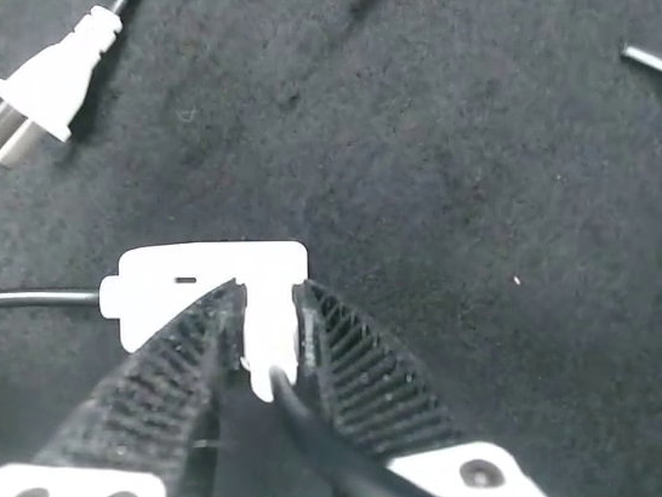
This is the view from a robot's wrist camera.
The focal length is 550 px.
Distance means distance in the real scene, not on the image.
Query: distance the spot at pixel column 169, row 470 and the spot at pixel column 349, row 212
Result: It comes to 9.3 centimetres.
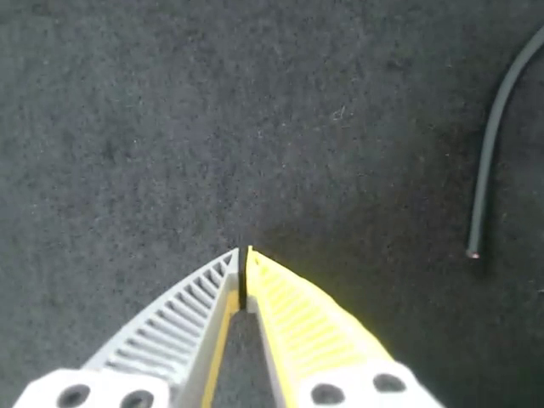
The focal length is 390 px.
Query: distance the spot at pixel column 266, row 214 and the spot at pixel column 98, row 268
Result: It comes to 6.5 centimetres.
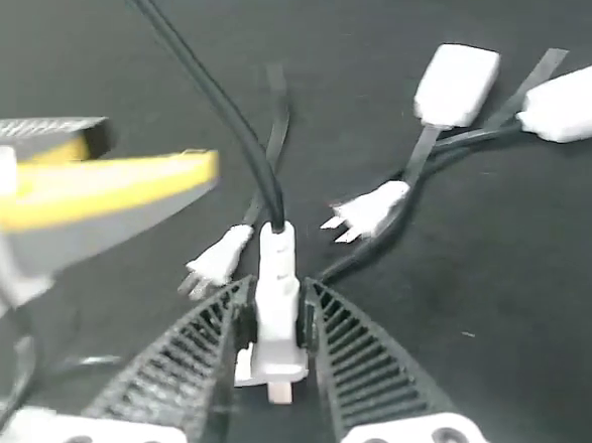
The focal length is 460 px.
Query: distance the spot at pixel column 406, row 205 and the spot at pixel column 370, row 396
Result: It comes to 18.4 centimetres.
